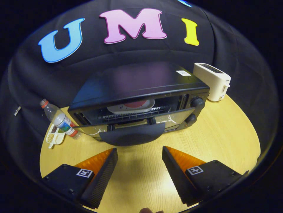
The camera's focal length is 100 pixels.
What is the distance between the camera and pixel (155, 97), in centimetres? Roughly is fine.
Roughly 17cm.
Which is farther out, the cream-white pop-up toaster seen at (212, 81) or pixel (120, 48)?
Pixel (120, 48), I'd say.
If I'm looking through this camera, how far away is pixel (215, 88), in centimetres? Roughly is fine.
Depth: 34cm.
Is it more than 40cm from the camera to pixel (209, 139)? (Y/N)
N
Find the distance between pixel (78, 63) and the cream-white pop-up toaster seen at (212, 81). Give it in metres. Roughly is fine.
They're about 0.73m apart.
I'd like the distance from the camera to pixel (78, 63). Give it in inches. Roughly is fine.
Looks like 16in.
